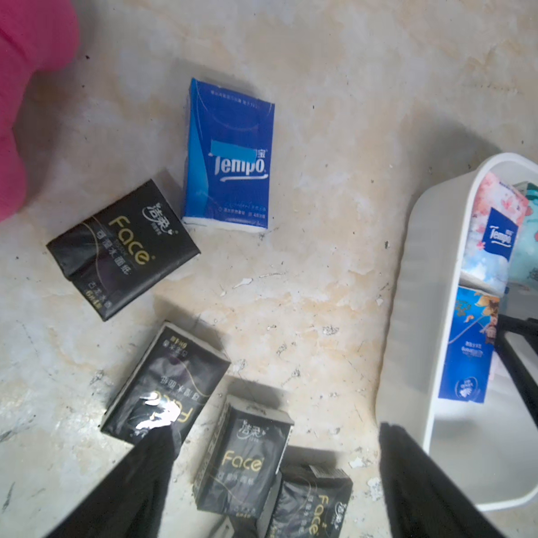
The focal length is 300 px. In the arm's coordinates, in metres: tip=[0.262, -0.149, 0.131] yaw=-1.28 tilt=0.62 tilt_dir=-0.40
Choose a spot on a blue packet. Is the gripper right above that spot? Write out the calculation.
Blue packet: at (231, 126)
Spot straight below the gripper: (218, 358)
Error right in the image ≈ 0.006 m
Error up in the image ≈ 0.129 m
Image right, in the arm's axes = (cos(yaw), sin(yaw)) = (cos(-1.28), sin(-1.28)) = (0.287, -0.958)
Image up, in the arm's axes = (-sin(yaw), cos(yaw)) = (0.958, 0.287)
Move = error right × image right + error up × image up = 0.006 × (0.287, -0.958) + 0.129 × (0.958, 0.287) = (0.125, 0.031) m
Goal = tip + move = (0.262, -0.149) + (0.125, 0.031) = (0.387, -0.118) m
Distance to move = √(0.125² + 0.031²) = 0.129 m
Lined up (within 0.02 m)? 0.129 ≥ 0.02, so no
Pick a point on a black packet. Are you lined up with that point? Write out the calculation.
Black packet: at (129, 245)
Spot straight below the gripper: (218, 358)
Error right in the image ≈ -0.047 m
Error up in the image ≈ 0.063 m
Image right, in the arm's axes = (cos(yaw), sin(yaw)) = (cos(-1.28), sin(-1.28)) = (0.287, -0.958)
Image up, in the arm's axes = (-sin(yaw), cos(yaw)) = (0.958, 0.287)
Move = error right × image right + error up × image up = -0.047 × (0.287, -0.958) + 0.063 × (0.958, 0.287) = (0.047, 0.063) m
Goal = tip + move = (0.262, -0.149) + (0.047, 0.063) = (0.309, -0.086) m
Distance to move = √(0.047² + 0.063²) = 0.079 m
Lined up (within 0.02 m)? 0.079 ≥ 0.02, so no
